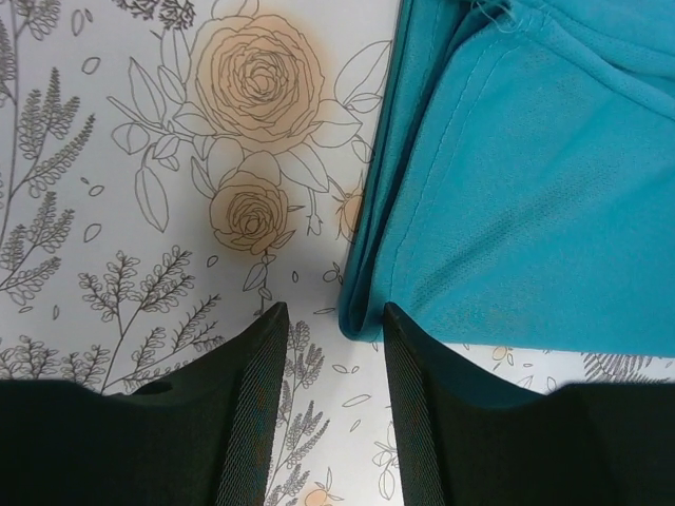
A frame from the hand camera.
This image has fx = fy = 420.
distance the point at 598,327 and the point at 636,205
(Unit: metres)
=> It comes to 0.061 m.
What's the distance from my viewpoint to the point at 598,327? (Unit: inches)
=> Looks like 8.0 in.
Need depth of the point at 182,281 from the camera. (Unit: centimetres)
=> Approximately 14.0 cm.
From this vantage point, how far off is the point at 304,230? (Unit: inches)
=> Close to 5.8 in.
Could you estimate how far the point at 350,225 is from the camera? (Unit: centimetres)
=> Around 15.1 cm.
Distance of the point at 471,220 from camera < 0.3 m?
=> Yes.
